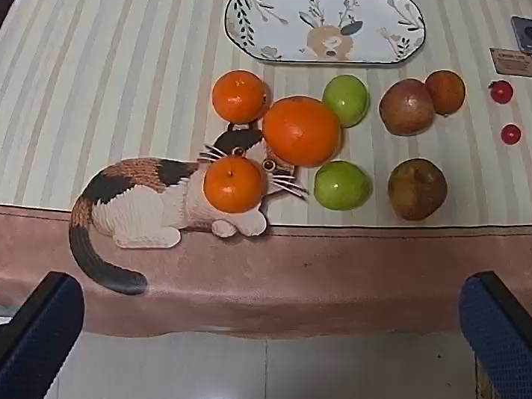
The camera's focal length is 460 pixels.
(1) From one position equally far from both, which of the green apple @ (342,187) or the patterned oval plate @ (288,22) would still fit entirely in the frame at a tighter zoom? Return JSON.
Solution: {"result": "the green apple"}
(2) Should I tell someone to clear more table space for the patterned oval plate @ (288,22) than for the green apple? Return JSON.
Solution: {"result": "yes"}
